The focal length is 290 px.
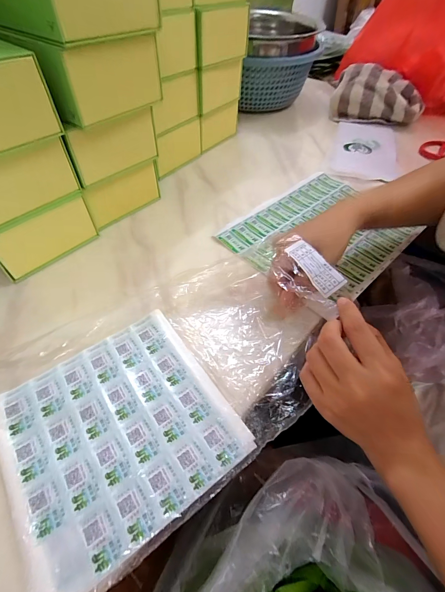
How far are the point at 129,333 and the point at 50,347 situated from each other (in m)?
0.079

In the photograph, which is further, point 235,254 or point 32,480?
point 235,254

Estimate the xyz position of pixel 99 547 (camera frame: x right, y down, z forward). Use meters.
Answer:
(-0.086, 0.176, 0.200)

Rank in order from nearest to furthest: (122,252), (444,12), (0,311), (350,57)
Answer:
(0,311), (122,252), (444,12), (350,57)

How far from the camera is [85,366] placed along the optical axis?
0.281 metres

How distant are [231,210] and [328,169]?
225mm

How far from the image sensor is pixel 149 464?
0.760ft

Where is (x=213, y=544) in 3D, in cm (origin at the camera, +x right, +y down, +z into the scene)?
(-0.9, 27.4, 31.5)

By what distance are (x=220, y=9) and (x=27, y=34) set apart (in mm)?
292

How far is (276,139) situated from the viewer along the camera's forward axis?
62.3cm

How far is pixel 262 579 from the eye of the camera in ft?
0.896

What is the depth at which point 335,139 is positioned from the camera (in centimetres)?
61.5

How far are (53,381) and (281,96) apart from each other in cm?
74.8

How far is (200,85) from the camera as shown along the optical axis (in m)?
0.480

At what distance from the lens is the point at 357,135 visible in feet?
2.041

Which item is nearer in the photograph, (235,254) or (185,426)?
(185,426)

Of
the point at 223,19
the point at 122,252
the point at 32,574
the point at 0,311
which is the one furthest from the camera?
the point at 223,19

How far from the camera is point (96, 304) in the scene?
1.104 feet

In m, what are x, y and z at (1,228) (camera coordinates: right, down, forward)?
(-0.239, -0.074, 0.310)

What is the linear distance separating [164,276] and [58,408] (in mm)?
185

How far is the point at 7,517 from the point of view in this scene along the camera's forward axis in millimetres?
212

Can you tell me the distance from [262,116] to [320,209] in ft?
1.277

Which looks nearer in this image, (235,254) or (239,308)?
(239,308)
